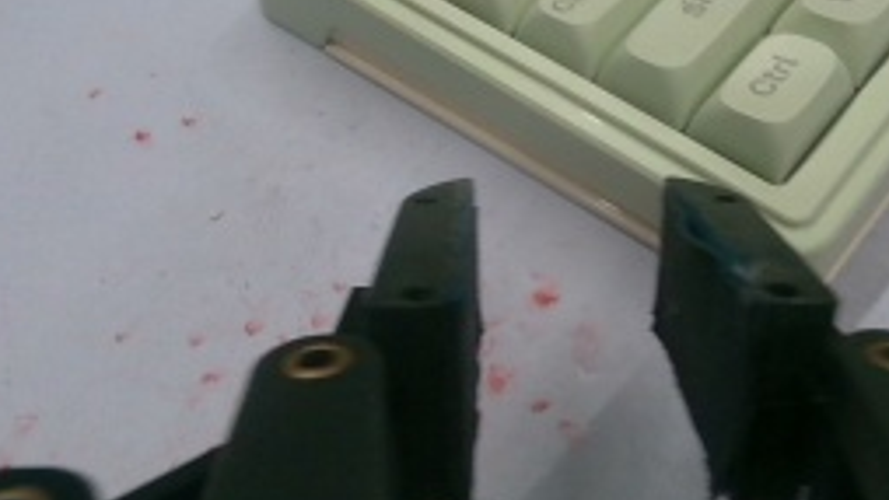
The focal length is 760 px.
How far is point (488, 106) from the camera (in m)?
0.146
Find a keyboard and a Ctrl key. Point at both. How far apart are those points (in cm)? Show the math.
Keyboard: at (726, 29), depth ≈ 12.4 cm
Ctrl key: at (782, 92), depth ≈ 11.7 cm
Difference across the image ≈ 1.4 cm
Depth difference = 12.4 - 11.7 = 0.7 cm
Total distance = sqrt(difference across the image^2 + depth difference^2) = sqrt(1.4^2 + 0.7^2) = 1.6 cm
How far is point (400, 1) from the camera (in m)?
0.147
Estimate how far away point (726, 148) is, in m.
0.122
